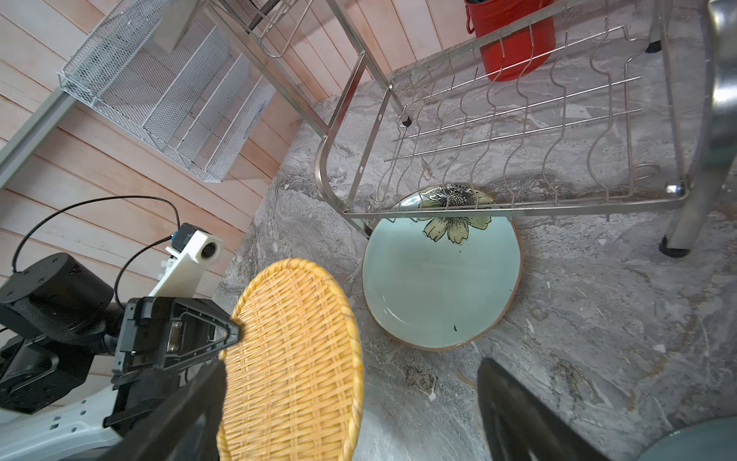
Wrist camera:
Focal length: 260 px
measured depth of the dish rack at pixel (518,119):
35 cm
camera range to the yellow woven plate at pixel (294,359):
22 cm
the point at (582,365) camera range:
21 cm
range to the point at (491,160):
35 cm
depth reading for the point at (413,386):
28 cm
